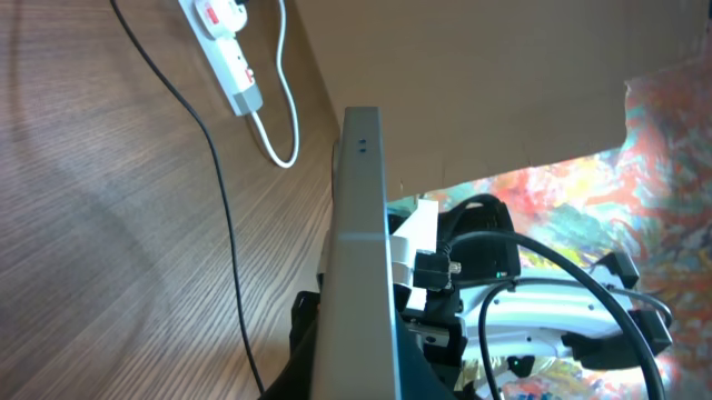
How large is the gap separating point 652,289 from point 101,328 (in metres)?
3.142

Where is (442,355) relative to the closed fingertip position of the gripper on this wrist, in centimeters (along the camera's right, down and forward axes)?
(5.2, 5.9, 12.0)

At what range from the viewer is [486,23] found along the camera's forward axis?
2.470ft

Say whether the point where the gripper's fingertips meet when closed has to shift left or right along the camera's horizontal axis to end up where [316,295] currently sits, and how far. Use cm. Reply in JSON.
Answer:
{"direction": "left", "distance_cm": 2.3}

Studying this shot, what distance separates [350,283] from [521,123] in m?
0.888

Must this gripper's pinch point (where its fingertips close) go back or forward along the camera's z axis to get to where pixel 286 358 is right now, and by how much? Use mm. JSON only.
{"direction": "back", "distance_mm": 29}

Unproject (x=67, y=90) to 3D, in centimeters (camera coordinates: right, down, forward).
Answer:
(-22.9, -8.7, 28.2)

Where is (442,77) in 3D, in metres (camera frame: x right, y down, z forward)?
(0.195, -0.283, 0.823)

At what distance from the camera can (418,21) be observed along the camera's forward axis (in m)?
0.774

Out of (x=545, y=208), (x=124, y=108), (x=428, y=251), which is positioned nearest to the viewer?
(x=428, y=251)

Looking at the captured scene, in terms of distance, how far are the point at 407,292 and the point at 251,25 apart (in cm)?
57.5

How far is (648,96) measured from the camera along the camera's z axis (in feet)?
6.680

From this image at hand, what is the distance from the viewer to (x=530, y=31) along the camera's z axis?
74.6 cm

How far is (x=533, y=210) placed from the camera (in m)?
2.394

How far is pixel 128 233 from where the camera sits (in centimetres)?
30.8

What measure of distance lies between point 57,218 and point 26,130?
0.211 ft

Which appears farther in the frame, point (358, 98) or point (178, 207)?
point (358, 98)

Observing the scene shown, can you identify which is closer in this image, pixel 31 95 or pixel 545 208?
pixel 31 95

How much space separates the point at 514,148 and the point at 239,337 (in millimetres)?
756

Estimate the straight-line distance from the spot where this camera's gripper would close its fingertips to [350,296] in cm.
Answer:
2.9

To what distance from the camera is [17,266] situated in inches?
9.04

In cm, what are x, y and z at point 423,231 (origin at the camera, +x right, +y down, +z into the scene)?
(3.2, 1.5, 17.6)

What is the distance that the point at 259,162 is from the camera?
0.530 meters

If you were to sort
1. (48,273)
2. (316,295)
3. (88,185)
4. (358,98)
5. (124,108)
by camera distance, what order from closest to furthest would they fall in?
(316,295), (48,273), (88,185), (124,108), (358,98)

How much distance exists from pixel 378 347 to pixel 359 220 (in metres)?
0.032

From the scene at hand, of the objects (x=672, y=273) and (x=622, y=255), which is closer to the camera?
(x=622, y=255)

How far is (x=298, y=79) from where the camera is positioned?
2.393 feet
